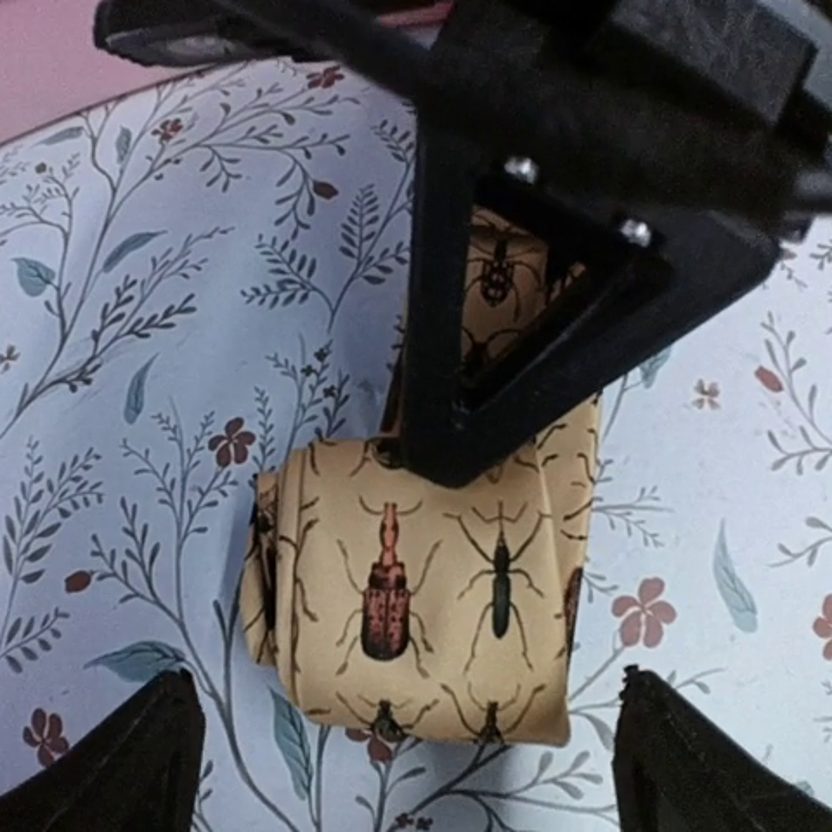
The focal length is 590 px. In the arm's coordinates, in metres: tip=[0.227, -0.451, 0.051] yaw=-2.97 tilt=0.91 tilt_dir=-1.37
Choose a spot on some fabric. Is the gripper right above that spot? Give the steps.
Fabric: pixel (437, 637)
Going straight down, the gripper lands at: (408, 704)
Gap right in the image ≈ 0.005 m
Gap up in the image ≈ 0.013 m
Image right, in the arm's axes = (cos(yaw), sin(yaw)) = (cos(-2.97), sin(-2.97)) = (-0.985, -0.171)
Image up, in the arm's axes = (-sin(yaw), cos(yaw)) = (0.171, -0.985)
Move = gap right * image right + gap up * image up = 0.005 * (-0.985, -0.171) + 0.013 * (0.171, -0.985) = (-0.003, -0.014) m
Goal = tip + move = (0.227, -0.451) + (-0.003, -0.014) = (0.224, -0.465) m
Length of the move = sqrt((-0.003)^2 + (-0.014)^2) = 0.014 m
Lined up (within 0.02 m)? 0.014 < 0.02, so yes
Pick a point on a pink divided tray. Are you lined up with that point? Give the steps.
Pink divided tray: pixel (2, 68)
Going straight down, the gripper lands at: (408, 704)
Gap right in the image ≈ -0.190 m
Gap up in the image ≈ 0.240 m
Image right, in the arm's axes = (cos(yaw), sin(yaw)) = (cos(-2.97), sin(-2.97)) = (-0.985, -0.171)
Image up, in the arm's axes = (-sin(yaw), cos(yaw)) = (0.171, -0.985)
Move = gap right * image right + gap up * image up = -0.190 * (-0.985, -0.171) + 0.240 * (0.171, -0.985) = (0.228, -0.204) m
Goal = tip + move = (0.227, -0.451) + (0.228, -0.204) = (0.455, -0.655) m
Length of the move = sqrt(0.228^2 + (-0.204)^2) = 0.306 m
Lined up (within 0.02 m)? 0.306 >= 0.02, so no
